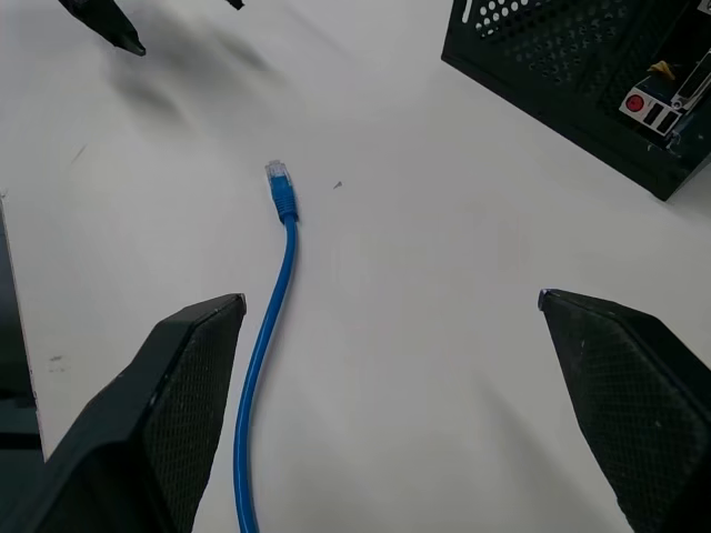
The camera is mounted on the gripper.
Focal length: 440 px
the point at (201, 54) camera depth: 12 in
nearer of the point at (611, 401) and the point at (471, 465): The point at (611, 401)
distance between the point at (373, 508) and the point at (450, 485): 1 in
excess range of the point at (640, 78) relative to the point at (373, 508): 3 in
